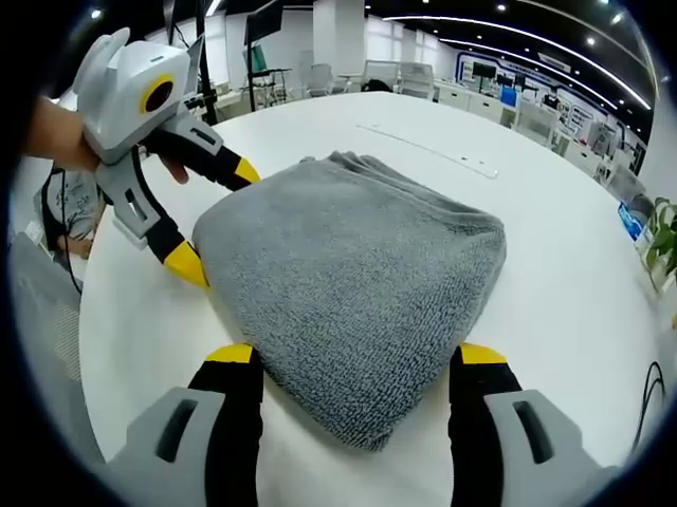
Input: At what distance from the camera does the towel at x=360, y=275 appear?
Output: Approximately 11.6 cm.
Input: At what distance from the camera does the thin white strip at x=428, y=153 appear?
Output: Approximately 32.3 cm.
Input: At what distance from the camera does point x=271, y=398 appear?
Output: Approximately 10.0 cm.
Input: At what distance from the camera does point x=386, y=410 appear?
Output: Approximately 7.0 cm.
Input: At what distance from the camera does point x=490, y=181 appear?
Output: Approximately 27.3 cm.
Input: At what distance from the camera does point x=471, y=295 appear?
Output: Approximately 10.2 cm.
